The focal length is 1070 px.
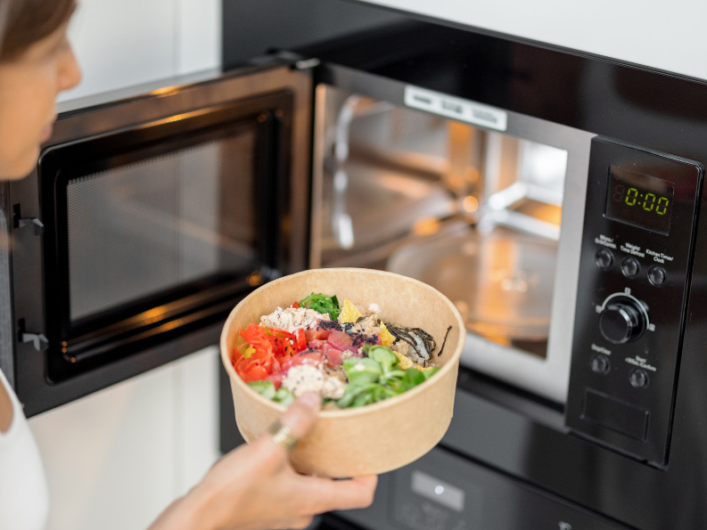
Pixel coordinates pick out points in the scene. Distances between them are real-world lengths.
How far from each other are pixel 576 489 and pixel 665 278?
260 millimetres

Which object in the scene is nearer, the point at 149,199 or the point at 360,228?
the point at 149,199

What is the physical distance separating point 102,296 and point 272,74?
0.92 ft

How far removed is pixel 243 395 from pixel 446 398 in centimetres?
15

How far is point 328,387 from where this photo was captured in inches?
29.4

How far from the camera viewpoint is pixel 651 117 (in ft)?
2.95

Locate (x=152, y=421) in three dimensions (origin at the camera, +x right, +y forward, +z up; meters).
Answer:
(-0.26, 1.35, -0.20)

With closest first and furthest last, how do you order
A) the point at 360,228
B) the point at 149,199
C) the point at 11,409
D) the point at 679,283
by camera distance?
the point at 11,409 → the point at 679,283 → the point at 149,199 → the point at 360,228

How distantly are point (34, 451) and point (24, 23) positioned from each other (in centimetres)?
31

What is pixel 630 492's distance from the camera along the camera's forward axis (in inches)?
40.0

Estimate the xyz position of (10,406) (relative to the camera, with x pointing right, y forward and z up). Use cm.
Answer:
(-24, 74, -10)

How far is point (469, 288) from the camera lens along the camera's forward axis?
1320mm

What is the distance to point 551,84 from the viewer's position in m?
0.96

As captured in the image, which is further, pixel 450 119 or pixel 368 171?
pixel 368 171

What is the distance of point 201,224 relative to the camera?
1139 millimetres

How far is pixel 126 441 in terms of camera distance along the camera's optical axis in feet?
4.33

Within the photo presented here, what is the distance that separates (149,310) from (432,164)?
1.69ft

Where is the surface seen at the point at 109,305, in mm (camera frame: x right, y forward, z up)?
(-245, 1064, -40)

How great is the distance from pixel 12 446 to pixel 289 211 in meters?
0.51

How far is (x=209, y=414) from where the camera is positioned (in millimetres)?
1372

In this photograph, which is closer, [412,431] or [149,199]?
[412,431]

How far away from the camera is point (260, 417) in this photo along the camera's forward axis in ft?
2.44

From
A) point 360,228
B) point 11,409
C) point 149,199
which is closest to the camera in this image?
point 11,409
